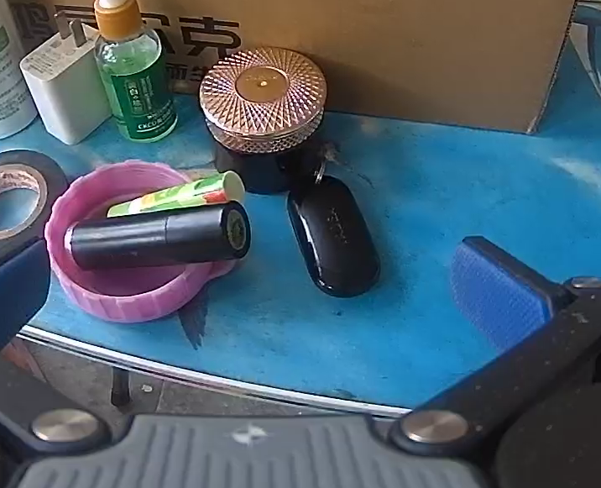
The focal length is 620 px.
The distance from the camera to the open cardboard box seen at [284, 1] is 275 mm.
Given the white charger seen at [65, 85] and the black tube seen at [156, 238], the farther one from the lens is the white charger.
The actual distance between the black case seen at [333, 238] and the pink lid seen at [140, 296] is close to 85 mm.
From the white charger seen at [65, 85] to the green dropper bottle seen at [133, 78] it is 40 mm.
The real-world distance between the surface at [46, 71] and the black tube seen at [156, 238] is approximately 113 mm.
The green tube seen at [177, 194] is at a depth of 259 mm.
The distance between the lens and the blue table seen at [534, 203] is 297 mm.
